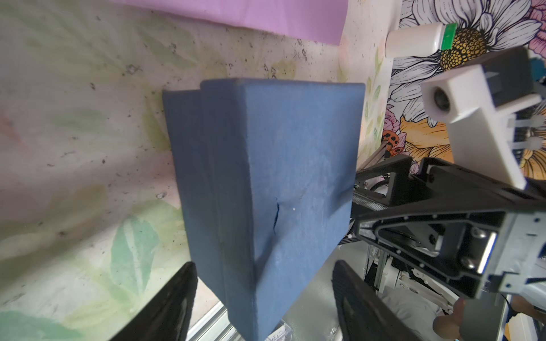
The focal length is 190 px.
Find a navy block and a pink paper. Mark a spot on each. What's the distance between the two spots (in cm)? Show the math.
Navy block: at (266, 145), depth ≈ 8.4 cm
Pink paper: at (306, 19), depth ≈ 19.5 cm
Difference across the image ≈ 13.6 cm
Depth difference = 19.5 - 8.4 = 11.1 cm
Distance = √(difference across the image² + depth difference²) = √(13.6² + 11.1²) = 17.6 cm
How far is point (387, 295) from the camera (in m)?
1.07
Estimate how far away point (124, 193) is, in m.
0.11
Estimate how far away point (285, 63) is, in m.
0.19
